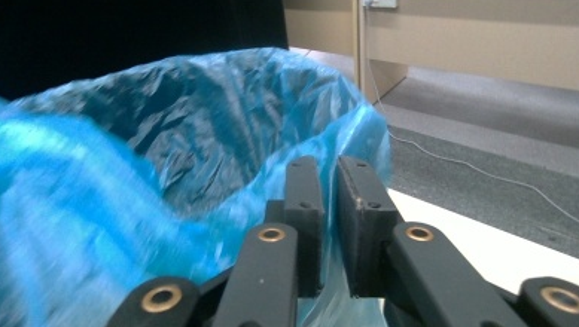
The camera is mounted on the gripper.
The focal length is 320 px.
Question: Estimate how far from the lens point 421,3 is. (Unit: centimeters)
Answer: Estimated at 137cm.

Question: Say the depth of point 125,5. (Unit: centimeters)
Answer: Close to 114cm.

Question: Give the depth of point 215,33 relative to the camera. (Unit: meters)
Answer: It's roughly 1.45m from the lens.

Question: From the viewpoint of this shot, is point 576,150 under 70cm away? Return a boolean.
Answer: false

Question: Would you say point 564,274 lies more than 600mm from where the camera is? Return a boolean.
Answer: false

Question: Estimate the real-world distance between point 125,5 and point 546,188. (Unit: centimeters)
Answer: roughly 171cm

